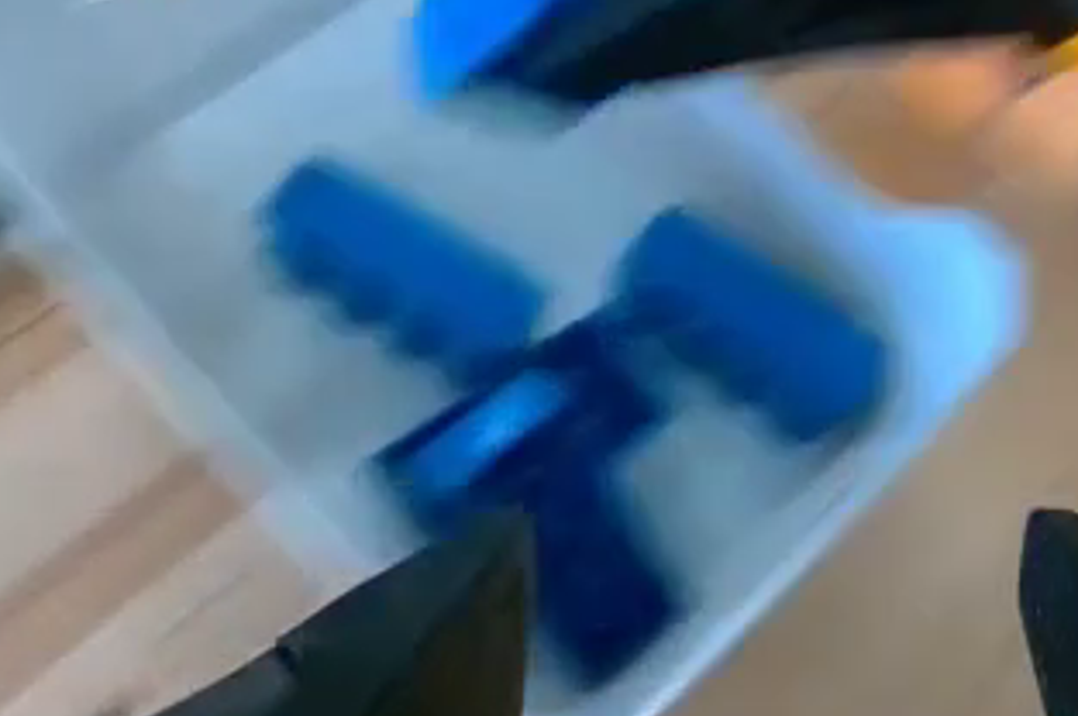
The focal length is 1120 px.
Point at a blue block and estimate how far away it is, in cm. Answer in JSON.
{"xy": [738, 314], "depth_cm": 26.1}
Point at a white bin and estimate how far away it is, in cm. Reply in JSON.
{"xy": [142, 46], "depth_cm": 26.3}
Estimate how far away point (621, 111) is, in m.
0.304
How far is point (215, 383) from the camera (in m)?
0.266
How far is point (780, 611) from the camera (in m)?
0.274
